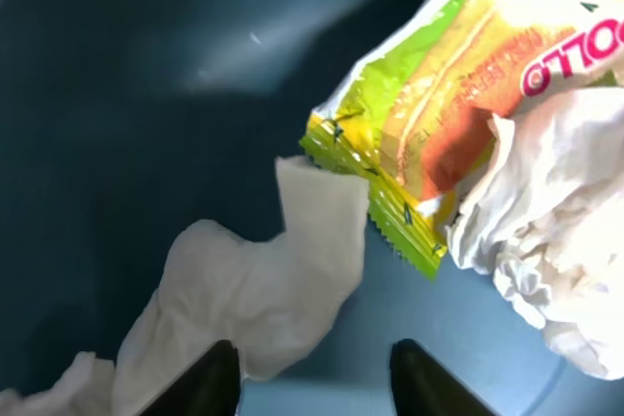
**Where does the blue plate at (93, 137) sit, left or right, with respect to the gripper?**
left

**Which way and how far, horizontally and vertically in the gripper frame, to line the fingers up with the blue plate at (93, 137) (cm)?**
left: 5.5, up: 4.4

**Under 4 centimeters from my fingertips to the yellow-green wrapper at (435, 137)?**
No.

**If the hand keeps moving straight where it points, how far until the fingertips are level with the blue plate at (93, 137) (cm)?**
3.2

